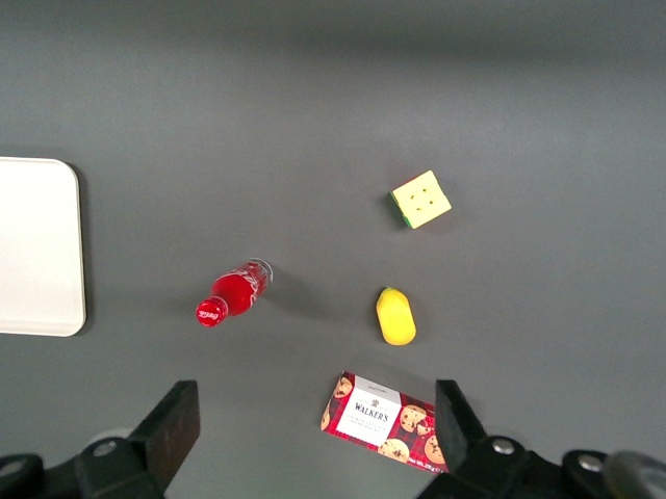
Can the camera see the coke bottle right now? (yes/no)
yes
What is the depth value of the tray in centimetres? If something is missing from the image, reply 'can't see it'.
61.3cm
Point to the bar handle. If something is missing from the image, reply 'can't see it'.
can't see it
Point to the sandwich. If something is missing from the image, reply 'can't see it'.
can't see it
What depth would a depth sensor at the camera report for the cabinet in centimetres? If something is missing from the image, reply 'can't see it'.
can't see it
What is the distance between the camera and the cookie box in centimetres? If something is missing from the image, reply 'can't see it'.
58.0cm
